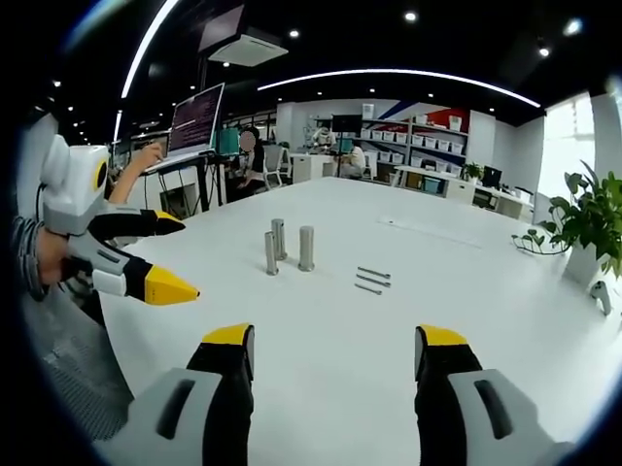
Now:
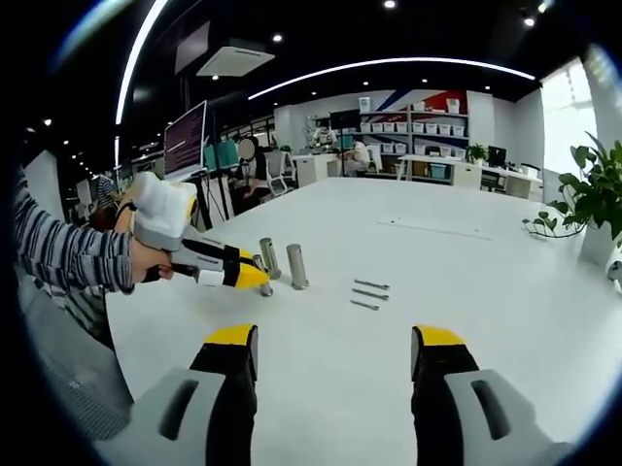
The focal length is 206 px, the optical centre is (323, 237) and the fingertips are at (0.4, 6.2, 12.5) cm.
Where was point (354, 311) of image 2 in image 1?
[357, 294]
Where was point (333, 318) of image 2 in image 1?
[339, 299]
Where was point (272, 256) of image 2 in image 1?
[281, 237]
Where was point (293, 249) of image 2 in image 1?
[306, 231]
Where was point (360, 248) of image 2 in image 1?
[362, 240]
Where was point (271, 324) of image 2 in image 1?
[274, 302]
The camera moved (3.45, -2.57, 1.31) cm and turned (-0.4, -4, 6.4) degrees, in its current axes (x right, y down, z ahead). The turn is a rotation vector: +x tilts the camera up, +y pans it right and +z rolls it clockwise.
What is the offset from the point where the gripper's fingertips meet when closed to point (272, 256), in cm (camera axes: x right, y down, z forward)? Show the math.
Match in image 1: (281, 237)
Lens distortion: small
With the camera's turn undone = (281, 237) rotated by (0.4, 4, -6.4) degrees = (296, 239)
Parallax in x = 296 - 272 = 24 px
Pixels from centre = 296 - 323 = -27 px
Depth = (focal length * move right - pixels from centre * move ahead) / parallax = (206 * 3.45 - (-27) * 1.31) / 24 = (710.7 - (-35.37)) / 24 = 746.07 / 24 = 31.1 cm
Right of the camera ≈ -7.8 cm
Down from the camera ≈ 3.0 cm
Offset = (right, down, depth) - fingertips = (-7.8, 3.0, 31.1) - (0.4, 6.2, 12.5) = (-8.2, -3.2, 18.6) cm
Would closing now pinch that exact spot? no
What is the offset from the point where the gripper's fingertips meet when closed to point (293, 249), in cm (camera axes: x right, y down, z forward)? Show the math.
Match in image 1: (306, 231)
Lens distortion: small
With the camera's turn undone = (306, 231) rotated by (0.4, 4, -6.4) degrees = (320, 231)
Parallax in x = 320 - 293 = 27 px
Pixels from centre = 320 - 323 = -3 px
Depth = (focal length * move right - pixels from centre * move ahead) / parallax = (206 * 3.45 - (-3) * 1.31) / 27 = (710.7 - (-3.93)) / 27 = 714.63 / 27 = 26.5 cm
Right of the camera ≈ -3.8 cm
Down from the camera ≈ 1.7 cm
Offset = (right, down, depth) - fingertips = (-3.8, 1.7, 26.5) - (0.4, 6.2, 12.5) = (-4.2, -4.5, 14.0) cm
Would closing now pinch that exact spot? no
